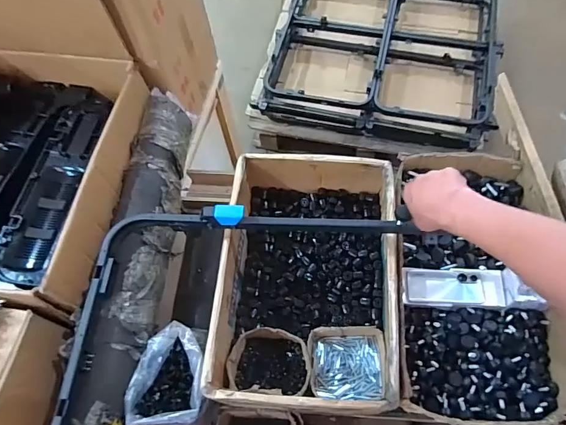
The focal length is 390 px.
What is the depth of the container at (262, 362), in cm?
81.2
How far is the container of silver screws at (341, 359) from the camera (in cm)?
80.3
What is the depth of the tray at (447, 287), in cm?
83.9
